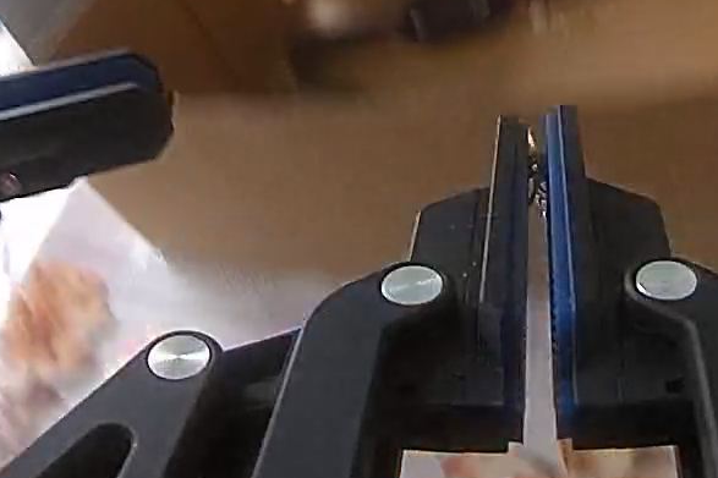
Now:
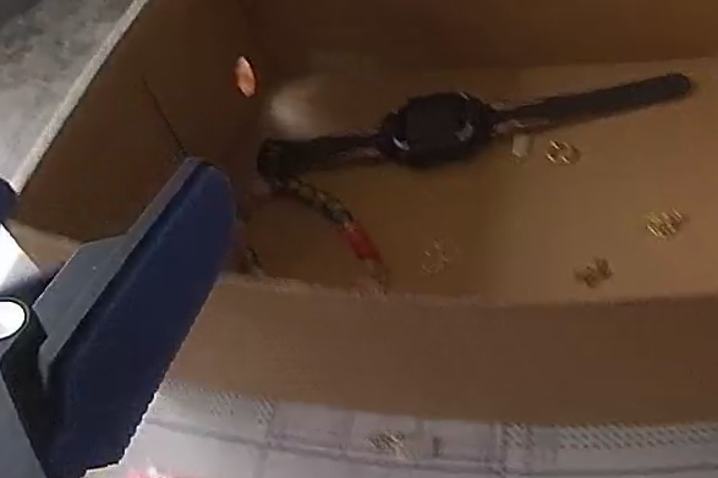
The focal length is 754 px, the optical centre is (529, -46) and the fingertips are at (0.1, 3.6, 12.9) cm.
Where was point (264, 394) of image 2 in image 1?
[263, 266]
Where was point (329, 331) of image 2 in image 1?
[274, 169]
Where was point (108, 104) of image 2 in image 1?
out of view
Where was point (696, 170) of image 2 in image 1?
[717, 27]
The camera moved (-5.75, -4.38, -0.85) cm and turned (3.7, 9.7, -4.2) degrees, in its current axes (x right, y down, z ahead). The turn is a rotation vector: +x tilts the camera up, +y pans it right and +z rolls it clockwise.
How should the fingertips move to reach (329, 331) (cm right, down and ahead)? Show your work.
In image 1: (274, 169)
Lens distortion: significant, but it mostly cancels in the depth
With the camera's turn undone = (274, 169) rotated by (-3.7, -9.7, 4.2) degrees = (95, 216)
Disparity in x = 95 − 329 = -234 px
Pixels from centre = 95 − 529 = -434 px
Depth = (focal length × move right − pixels from centre × move ahead) ÷ disparity = (754 × (-5.75) − (-434) × (-0.85)) ÷ (-234) = (-4335.5 − 368.9) ÷ (-234) = -4704.4 ÷ (-234) = 20.1 cm
Right of the camera ≈ -6.0 cm
Down from the camera ≈ 11.4 cm
From the fingertips = (right, down, depth) − fingertips = (-6.0, 11.4, 20.1) − (0.1, 3.6, 12.9) = (-6.1, 7.8, 7.2) cm
If I closed now, would that point be between the fingertips? no
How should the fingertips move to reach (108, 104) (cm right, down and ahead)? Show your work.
In image 1: out of view, so can't triangulate
Estimated depth ≈ 29.6 cm
Right of the camera ≈ -18.9 cm
Down from the camera ≈ 6.7 cm
From the fingertips = (right, down, depth) − fingertips = (-18.9, 6.7, 29.6) − (0.1, 3.6, 12.9) = (-19.0, 3.1, 16.7) cm
If I closed now, would that point be between the fingertips? no
